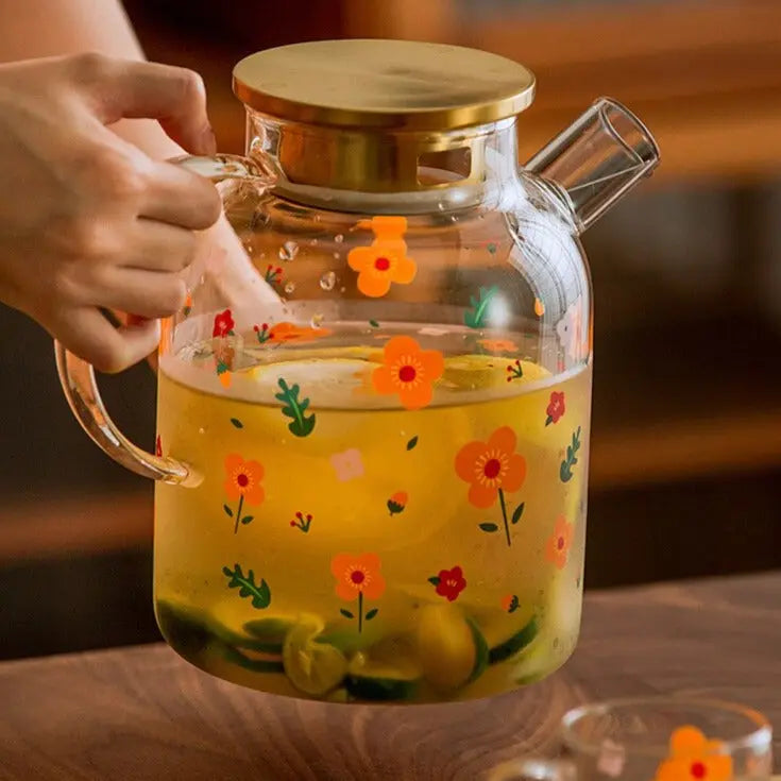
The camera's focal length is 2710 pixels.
How long is the glass rim at (674, 701) please (cm)? Leave out the unit.
Answer:
6.3
how far away is the glass rim at (674, 701) from the teapot handle at (83, 371)
Give it in cm. Leave out the unit.
Answer:
22.0
In the real world, how long is the gold lid (cm)? Leave out the unit.
Answer:
9.4
How far does the gold lid lie from the point of view of this shot (cm)? Leave out the unit.
Answer:
85.5
What's the distance from my viewpoint to the glass rim at (674, 701) (cm)? Leave out the unit.
Answer:
82.3
Not the pixel distance, the real one: how far is the gold lid at (384, 84) from the glass teapot at (380, 380) (cm)? Leave out the unit.
Answer:
9.4
